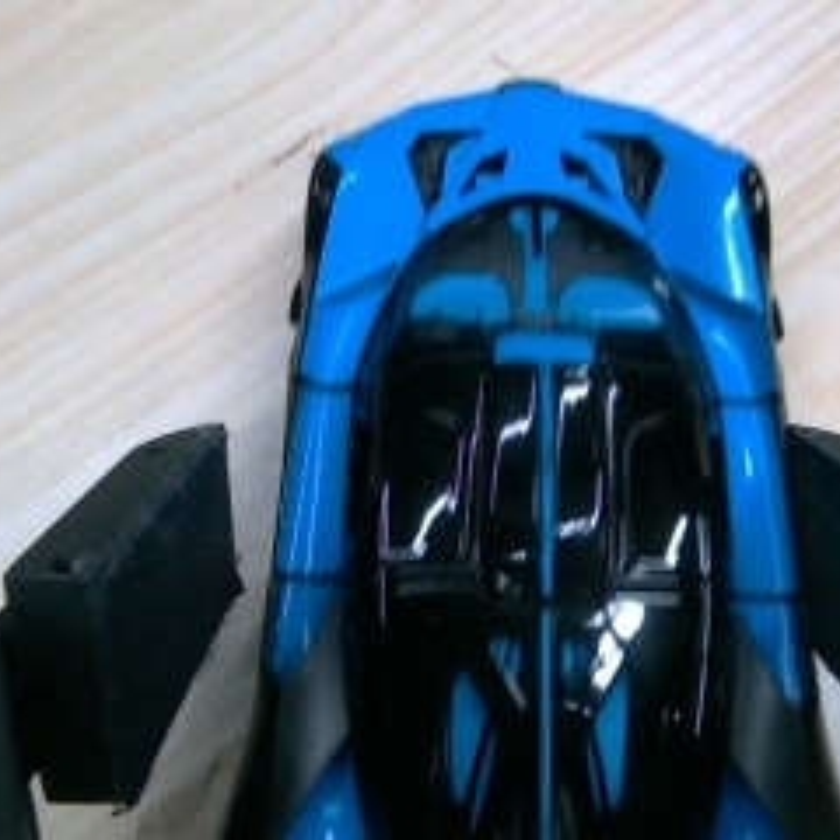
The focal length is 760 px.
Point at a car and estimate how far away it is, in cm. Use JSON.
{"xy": [533, 670], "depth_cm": 7.1}
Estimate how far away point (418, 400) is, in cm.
8.0
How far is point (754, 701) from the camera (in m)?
0.072
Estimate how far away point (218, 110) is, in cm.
15.1
